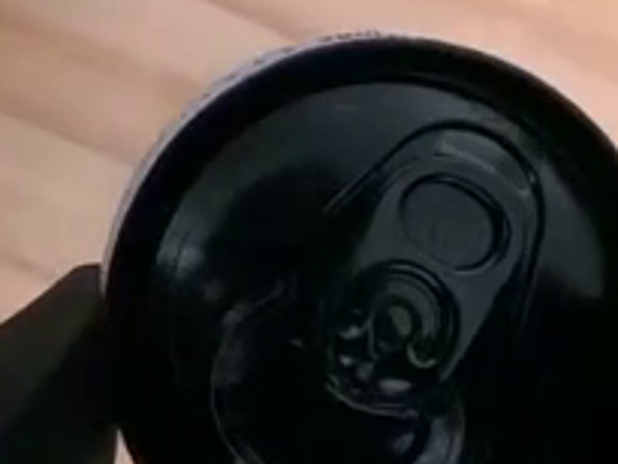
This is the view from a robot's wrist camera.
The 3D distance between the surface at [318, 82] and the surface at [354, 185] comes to 1.1 cm.
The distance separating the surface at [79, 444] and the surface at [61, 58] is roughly 20.1 cm.
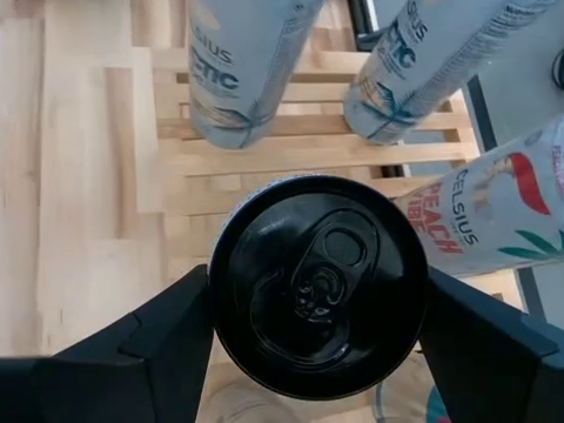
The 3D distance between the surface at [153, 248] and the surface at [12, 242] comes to 13.1 cm.
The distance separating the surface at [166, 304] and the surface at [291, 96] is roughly 23.6 cm.
